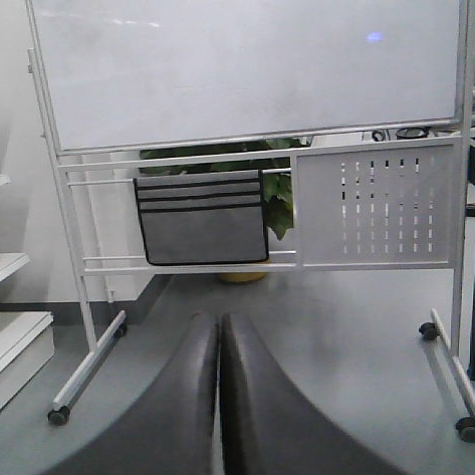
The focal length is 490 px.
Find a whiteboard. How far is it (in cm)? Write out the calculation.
Location: (141, 72)
Endpoints: (42, 75), (462, 75)
Span in the image = 462 - 42 = 420 px
True span ≈ 116.0 cm
Distance = focal length * true span / span in the image = 490 * 116.0 / 420 = 135.3 cm
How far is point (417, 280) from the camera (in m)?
2.240
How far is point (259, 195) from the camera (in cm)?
144.8
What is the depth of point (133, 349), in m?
1.949
